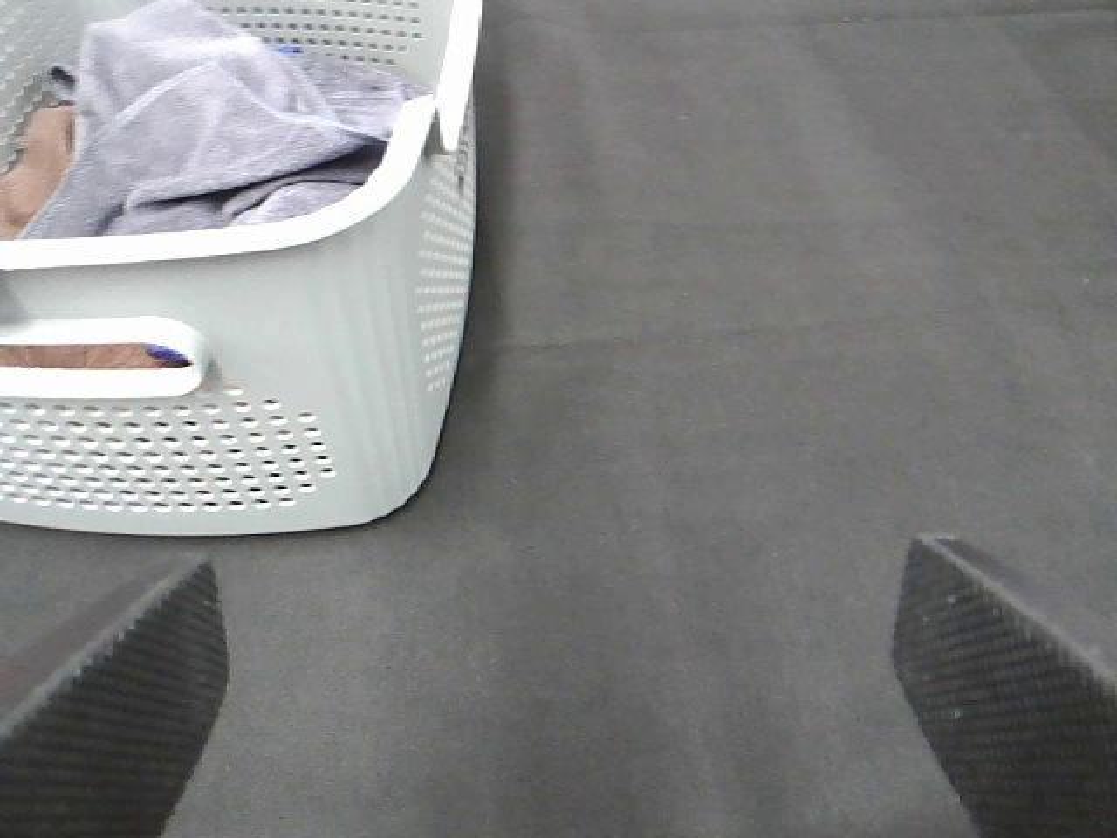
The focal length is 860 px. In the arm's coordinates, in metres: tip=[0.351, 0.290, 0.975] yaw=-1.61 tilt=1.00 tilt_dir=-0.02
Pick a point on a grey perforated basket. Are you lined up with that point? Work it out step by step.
Grey perforated basket: pixel (334, 350)
Where the gripper would land, going straight down: below the picture
Gap right in the picture: about -0.076 m
Gap up in the picture: about 0.138 m
Picture right, in the arm's axes = (cos(yaw), sin(yaw)) = (cos(-1.61), sin(-1.61)) = (-0.039, -0.999)
Picture up, in the arm's axes = (-sin(yaw), cos(yaw)) = (0.999, -0.039)
Move = gap right * picture right + gap up * picture up = -0.076 * (-0.039, -0.999) + 0.138 * (0.999, -0.039) = (0.141, 0.071) m
Target = tip + move = (0.351, 0.290) + (0.141, 0.071) = (0.492, 0.361) m
Distance to move = sqrt(0.141^2 + 0.071^2) = 0.158 m
Lined up (within 0.02 m)? 0.158 >= 0.02, so no
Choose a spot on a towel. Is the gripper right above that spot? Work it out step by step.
Towel: pixel (201, 123)
Where the gripper would land, going straight down: below the picture
Gap right in the picture: about -0.180 m
Gap up in the picture: about 0.320 m
Picture right, in the arm's axes = (cos(yaw), sin(yaw)) = (cos(-1.61), sin(-1.61)) = (-0.039, -0.999)
Picture up, in the arm's axes = (-sin(yaw), cos(yaw)) = (0.999, -0.039)
Move = gap right * picture right + gap up * picture up = -0.180 * (-0.039, -0.999) + 0.320 * (0.999, -0.039) = (0.327, 0.167) m
Target = tip + move = (0.351, 0.290) + (0.327, 0.167) = (0.678, 0.457) m
Distance to move = sqrt(0.327^2 + 0.167^2) = 0.367 m
Lined up (within 0.02 m)? 0.367 >= 0.02, so no
